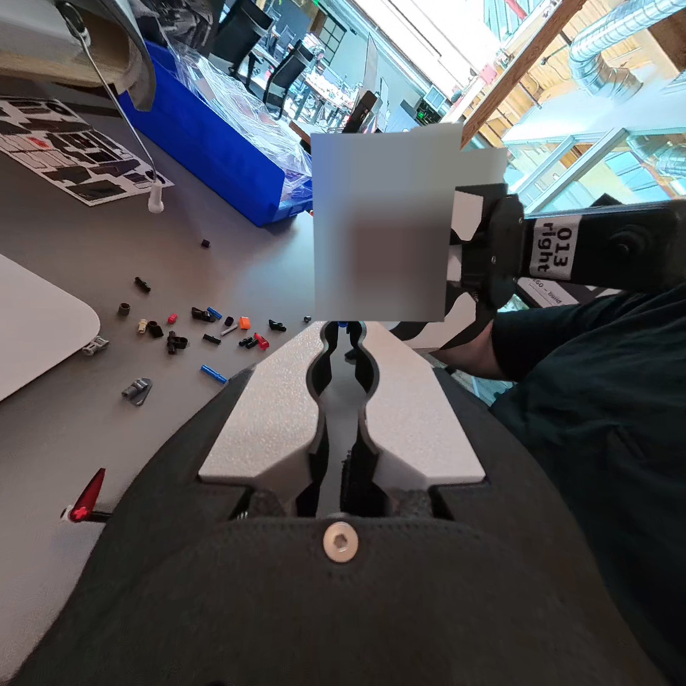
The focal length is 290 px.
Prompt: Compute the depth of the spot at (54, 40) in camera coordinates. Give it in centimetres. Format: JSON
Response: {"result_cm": 11.5}

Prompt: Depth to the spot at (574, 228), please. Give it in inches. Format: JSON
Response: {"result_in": 6.9}

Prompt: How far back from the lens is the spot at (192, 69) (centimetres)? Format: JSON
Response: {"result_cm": 42.9}

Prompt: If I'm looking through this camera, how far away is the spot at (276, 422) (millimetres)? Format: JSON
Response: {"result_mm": 76}

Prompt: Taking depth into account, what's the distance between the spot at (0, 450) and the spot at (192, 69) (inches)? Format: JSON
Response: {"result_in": 21.3}

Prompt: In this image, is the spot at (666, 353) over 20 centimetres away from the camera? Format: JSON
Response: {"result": true}

